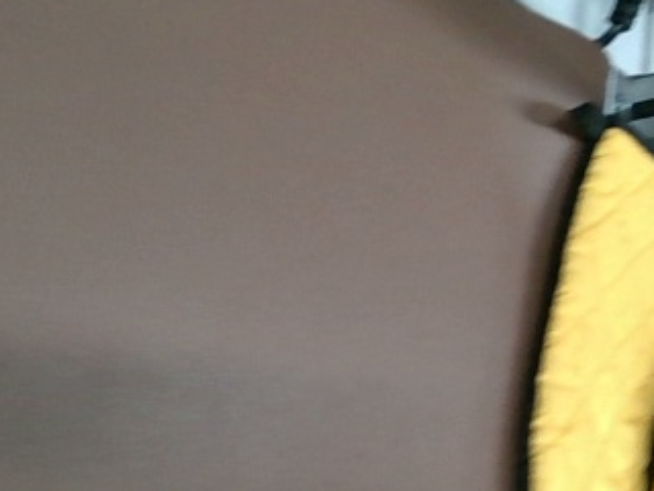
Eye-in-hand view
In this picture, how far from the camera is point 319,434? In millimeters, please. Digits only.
290

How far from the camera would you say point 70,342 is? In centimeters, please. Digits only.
23.8

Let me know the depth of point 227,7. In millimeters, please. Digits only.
284

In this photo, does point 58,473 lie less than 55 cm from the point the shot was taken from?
Yes

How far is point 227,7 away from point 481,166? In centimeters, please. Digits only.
13.4

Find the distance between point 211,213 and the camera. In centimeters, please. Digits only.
27.2

